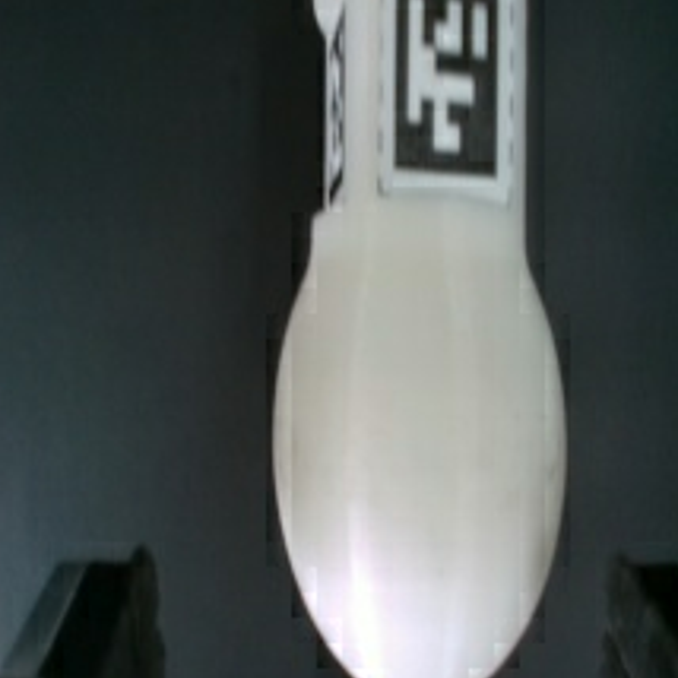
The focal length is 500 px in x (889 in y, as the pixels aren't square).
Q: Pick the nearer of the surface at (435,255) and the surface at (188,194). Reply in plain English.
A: the surface at (435,255)
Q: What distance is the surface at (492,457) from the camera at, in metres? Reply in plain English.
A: Estimated at 0.084 metres.
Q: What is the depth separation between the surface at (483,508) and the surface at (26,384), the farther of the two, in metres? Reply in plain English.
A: Looks like 0.053 metres.
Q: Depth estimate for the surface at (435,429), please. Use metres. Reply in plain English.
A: Depth: 0.083 metres.
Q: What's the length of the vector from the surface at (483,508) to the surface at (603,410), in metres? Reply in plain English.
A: Looks like 0.073 metres.
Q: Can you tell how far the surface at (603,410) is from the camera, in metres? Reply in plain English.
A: It's about 0.138 metres away.
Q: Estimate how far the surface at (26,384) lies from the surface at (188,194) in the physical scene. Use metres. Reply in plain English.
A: About 0.053 metres.
